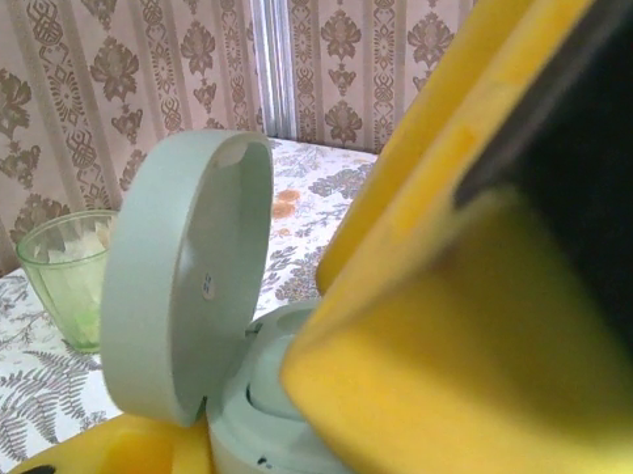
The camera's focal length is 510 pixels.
distance camera to pixel (298, 166) (cm): 72.7
measured depth of pixel (163, 75) (cm): 66.0
closest to lens, pixel (195, 385) or pixel (357, 181): pixel (195, 385)
